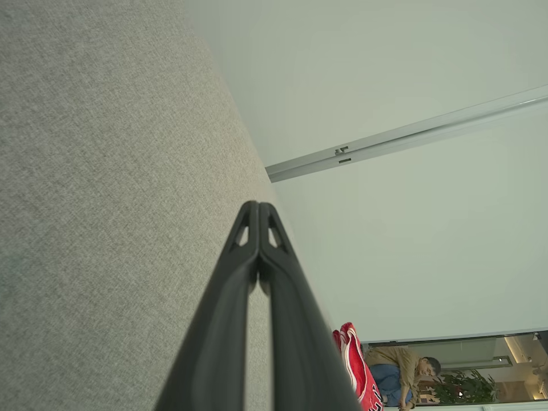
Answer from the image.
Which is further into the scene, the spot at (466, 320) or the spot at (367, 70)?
the spot at (466, 320)
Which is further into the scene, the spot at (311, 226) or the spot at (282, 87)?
the spot at (311, 226)
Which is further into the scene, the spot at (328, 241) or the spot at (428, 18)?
the spot at (328, 241)
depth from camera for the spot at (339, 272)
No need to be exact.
approx. 104 cm
